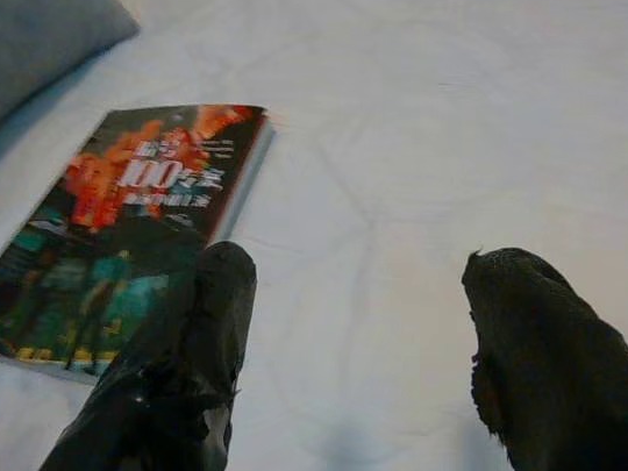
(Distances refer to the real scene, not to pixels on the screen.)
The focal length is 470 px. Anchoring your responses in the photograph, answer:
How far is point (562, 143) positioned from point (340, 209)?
0.14 metres

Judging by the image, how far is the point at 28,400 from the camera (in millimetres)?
255

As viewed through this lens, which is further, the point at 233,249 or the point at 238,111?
the point at 238,111

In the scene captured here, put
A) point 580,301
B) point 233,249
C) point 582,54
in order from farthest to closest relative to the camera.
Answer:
point 582,54, point 233,249, point 580,301

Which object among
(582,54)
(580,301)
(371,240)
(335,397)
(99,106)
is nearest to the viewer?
(580,301)

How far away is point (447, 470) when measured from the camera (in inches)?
7.64

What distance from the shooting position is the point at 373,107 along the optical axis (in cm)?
33.9

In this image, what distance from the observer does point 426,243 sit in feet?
0.85

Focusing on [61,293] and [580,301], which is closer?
[580,301]

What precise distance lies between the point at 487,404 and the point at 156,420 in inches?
2.38

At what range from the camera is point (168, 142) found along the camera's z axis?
0.34m

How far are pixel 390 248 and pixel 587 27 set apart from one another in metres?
0.25

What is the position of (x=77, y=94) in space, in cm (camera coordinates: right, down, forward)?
(-21.1, -12.5, 42.6)

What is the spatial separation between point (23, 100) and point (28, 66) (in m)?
0.03

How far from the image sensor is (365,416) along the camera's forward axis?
212 millimetres

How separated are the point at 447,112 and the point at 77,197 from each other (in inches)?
10.26

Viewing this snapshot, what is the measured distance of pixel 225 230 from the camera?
0.29 metres

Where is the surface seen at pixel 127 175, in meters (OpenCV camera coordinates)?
(-0.129, -0.042, 0.332)

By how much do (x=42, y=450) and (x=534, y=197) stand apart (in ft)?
0.95

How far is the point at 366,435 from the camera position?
0.683 feet

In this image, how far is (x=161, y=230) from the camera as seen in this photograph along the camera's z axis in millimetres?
292

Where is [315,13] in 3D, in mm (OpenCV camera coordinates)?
(2, -208, 441)
